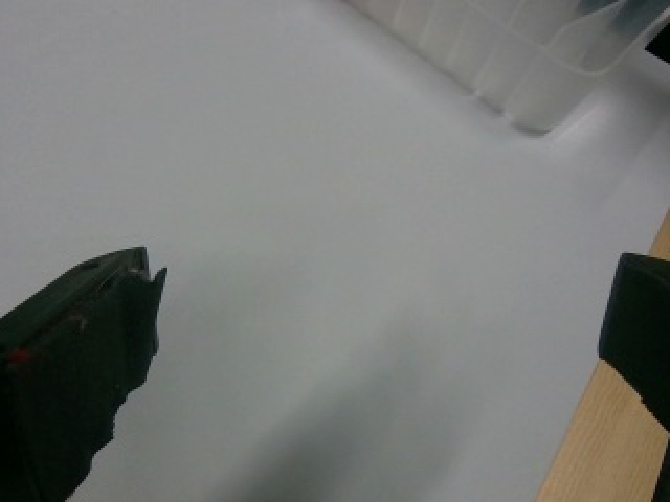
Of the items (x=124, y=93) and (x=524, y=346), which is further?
(x=124, y=93)

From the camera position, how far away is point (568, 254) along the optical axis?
242mm

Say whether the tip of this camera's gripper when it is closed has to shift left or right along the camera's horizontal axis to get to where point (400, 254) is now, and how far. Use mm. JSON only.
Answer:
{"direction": "right", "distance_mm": 21}

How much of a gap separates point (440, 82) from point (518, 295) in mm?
169

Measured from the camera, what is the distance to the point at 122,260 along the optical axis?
0.267 ft

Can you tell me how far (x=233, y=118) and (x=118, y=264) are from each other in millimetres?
173

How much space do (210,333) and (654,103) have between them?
417 mm

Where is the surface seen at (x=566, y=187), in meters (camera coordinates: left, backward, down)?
(-0.142, -0.278, -0.039)

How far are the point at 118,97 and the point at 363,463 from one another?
20.2 centimetres

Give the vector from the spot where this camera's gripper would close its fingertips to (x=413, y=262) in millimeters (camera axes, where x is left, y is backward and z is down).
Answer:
(-27, -97, -2)

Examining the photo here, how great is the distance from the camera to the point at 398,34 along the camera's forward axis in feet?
1.077

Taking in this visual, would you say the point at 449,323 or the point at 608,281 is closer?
the point at 449,323

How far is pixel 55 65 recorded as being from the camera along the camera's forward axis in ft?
0.740

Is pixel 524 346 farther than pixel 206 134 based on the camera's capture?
No

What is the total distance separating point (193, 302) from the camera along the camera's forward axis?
17.1 centimetres

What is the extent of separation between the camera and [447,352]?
187 millimetres

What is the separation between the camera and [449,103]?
30.0 centimetres

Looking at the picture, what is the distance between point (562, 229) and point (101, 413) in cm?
24.9

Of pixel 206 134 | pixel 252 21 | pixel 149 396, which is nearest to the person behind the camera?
pixel 149 396

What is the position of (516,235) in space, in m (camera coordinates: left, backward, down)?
(-0.096, -0.241, -0.008)

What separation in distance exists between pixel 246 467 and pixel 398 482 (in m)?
0.051

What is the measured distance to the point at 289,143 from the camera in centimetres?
23.7

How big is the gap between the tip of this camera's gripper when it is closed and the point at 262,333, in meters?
0.072

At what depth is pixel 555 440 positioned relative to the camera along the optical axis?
0.176 m

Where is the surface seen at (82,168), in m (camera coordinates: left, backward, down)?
(0.108, -0.193, -0.035)

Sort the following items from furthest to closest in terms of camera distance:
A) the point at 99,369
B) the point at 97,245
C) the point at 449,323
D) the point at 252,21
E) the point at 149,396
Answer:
the point at 252,21
the point at 449,323
the point at 97,245
the point at 149,396
the point at 99,369

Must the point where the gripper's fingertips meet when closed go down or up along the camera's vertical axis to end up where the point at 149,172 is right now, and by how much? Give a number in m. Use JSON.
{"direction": "up", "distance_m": 0.042}
